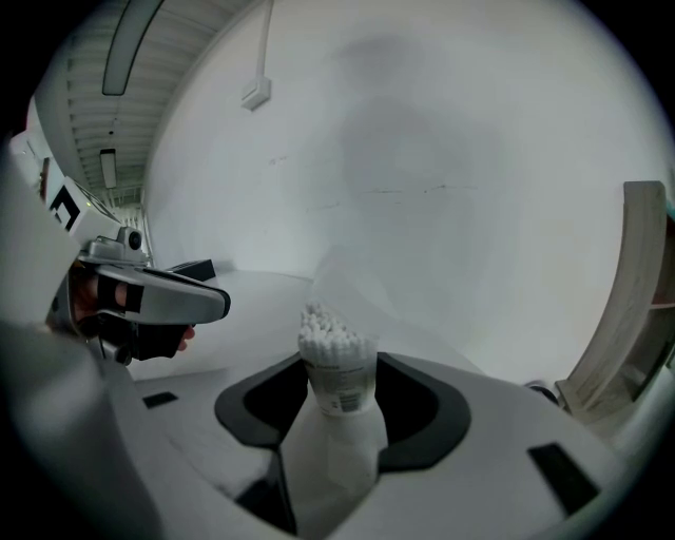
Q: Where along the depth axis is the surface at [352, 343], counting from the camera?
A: The estimated depth of the surface at [352, 343] from the camera is 2.9in.
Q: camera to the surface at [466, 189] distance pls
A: The surface at [466, 189] has a depth from the camera of 8.6in.
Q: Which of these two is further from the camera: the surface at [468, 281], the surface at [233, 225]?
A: Of the surface at [468, 281] and the surface at [233, 225], the one with the larger depth is the surface at [233, 225].
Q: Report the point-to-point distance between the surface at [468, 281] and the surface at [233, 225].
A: Measured in 3D, the distance from the surface at [468, 281] to the surface at [233, 225] is 27.3in.
